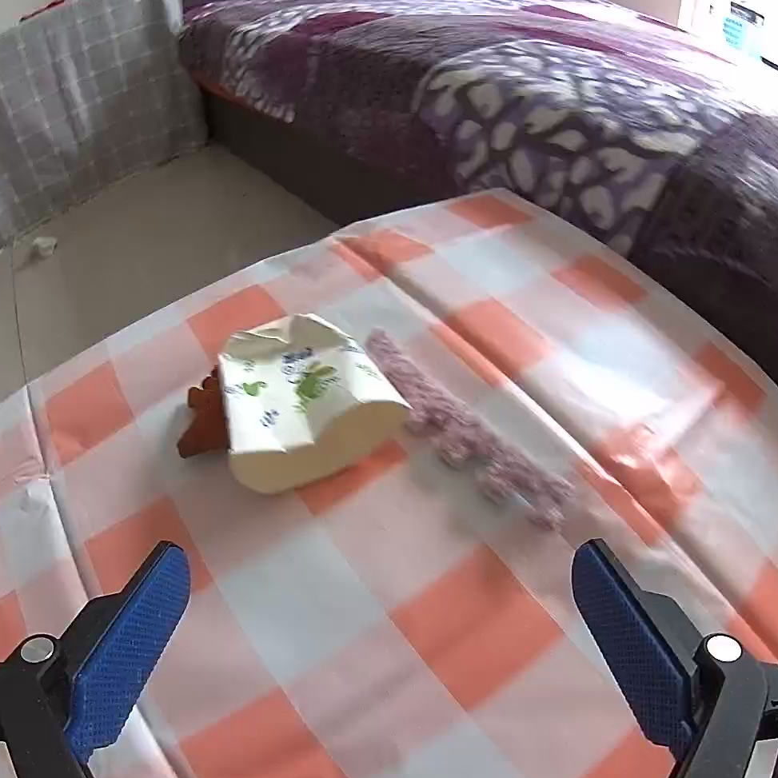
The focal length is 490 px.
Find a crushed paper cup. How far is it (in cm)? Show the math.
Pixel: (310, 405)
Edges: (227, 422), (382, 373)
Size in pixels = sqrt((382 - 227)^2 + (422 - 373)^2) = 163 px
Real size: about 7.6 cm
Depth = focal length * real size / size in pixels = 490 * 7.6 / 163 = 22.8 cm
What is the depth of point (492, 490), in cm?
22.7
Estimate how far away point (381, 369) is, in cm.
26.7
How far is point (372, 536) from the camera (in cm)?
21.9
